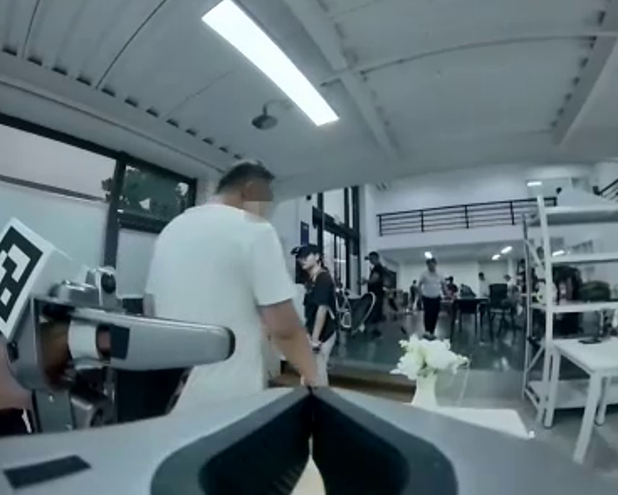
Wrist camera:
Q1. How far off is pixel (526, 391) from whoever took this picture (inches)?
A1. Looks like 71.6 inches.

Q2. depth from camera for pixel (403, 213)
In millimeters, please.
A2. The camera is 4301 millimeters from pixel (403, 213).

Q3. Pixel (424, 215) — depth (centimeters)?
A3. Somewhere near 422.8 centimeters.

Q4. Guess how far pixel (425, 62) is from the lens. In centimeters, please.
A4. Roughly 160.4 centimeters from the viewpoint.

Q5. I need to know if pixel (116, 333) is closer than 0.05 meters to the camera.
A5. no

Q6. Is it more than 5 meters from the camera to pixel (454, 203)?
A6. no

